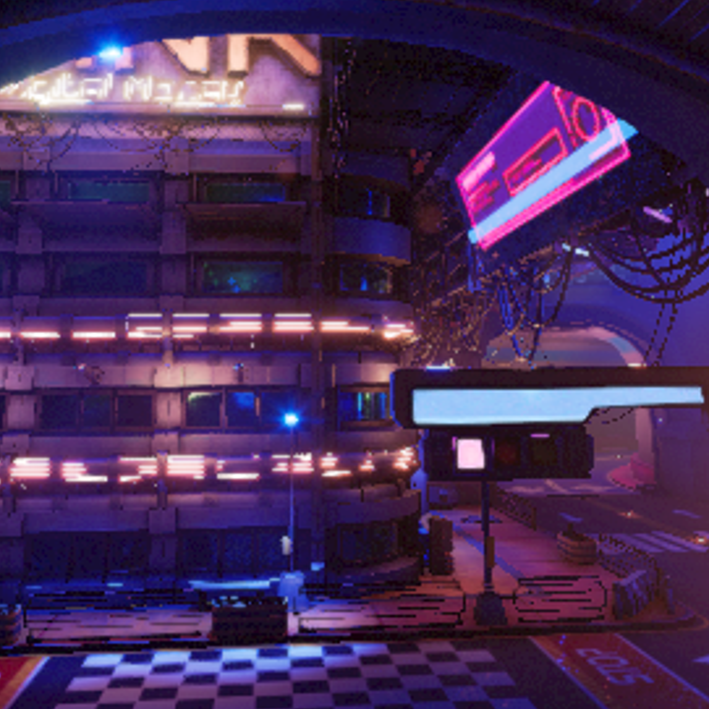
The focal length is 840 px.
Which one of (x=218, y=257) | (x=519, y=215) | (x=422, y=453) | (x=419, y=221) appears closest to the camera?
(x=422, y=453)

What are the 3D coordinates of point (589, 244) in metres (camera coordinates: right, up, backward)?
(6.79, 3.34, -24.08)

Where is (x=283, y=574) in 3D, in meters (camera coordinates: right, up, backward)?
(-2.32, -6.72, -29.05)

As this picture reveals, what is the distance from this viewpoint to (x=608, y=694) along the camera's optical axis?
71.8 ft

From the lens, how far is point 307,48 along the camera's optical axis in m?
29.6

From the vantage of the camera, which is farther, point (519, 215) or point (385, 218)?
point (385, 218)

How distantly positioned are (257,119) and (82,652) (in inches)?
701

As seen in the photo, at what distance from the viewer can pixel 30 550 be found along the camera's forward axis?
29852mm

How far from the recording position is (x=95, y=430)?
30143mm

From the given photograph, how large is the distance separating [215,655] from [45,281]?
13904 mm

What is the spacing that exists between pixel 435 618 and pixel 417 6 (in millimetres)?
22411

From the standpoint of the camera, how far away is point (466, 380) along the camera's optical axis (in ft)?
43.9

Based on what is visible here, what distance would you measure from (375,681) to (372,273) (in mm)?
14459

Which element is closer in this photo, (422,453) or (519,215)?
(422,453)

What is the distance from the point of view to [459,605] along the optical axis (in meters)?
29.3

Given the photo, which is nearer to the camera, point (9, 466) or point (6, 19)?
point (6, 19)

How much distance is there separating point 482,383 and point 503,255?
46.8ft

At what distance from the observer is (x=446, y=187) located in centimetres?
3276

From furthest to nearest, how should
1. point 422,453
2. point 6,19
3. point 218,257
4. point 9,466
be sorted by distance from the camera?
point 218,257 > point 9,466 > point 422,453 > point 6,19

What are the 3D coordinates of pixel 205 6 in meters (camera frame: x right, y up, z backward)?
(-1.64, 3.81, -8.55)

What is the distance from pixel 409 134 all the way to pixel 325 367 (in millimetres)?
8791

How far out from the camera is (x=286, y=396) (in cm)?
3102

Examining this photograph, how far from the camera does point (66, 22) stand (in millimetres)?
8317
